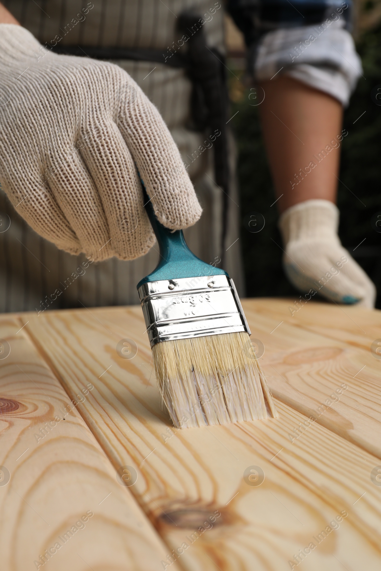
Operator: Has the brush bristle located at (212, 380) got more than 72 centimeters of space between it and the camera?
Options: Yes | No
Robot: No
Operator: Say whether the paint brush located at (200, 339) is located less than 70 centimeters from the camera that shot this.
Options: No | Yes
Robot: Yes
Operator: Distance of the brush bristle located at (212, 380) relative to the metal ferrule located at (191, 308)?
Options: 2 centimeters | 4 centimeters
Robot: 4 centimeters
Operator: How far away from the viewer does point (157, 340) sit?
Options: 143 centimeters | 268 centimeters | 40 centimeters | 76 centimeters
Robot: 40 centimeters
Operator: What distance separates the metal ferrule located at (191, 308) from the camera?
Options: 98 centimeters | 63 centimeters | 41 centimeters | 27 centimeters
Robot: 41 centimeters
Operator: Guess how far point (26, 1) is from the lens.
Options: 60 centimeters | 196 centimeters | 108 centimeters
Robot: 60 centimeters
